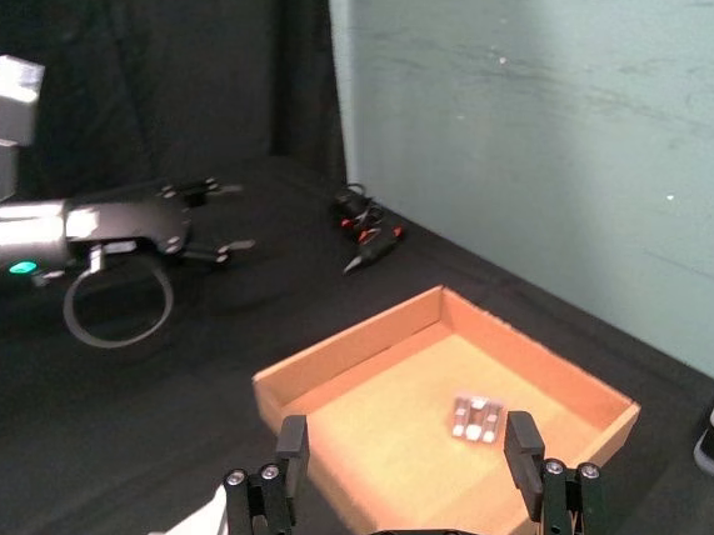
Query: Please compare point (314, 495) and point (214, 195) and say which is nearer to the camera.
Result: point (314, 495)
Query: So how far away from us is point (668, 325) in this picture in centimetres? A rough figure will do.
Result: 71
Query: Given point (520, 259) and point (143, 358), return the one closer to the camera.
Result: point (143, 358)
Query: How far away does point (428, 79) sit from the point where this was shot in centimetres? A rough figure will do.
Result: 95
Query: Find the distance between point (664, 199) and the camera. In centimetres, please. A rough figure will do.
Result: 65
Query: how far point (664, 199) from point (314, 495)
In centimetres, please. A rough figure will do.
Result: 60
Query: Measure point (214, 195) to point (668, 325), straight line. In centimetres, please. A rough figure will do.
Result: 66
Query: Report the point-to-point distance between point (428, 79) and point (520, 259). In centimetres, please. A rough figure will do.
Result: 39
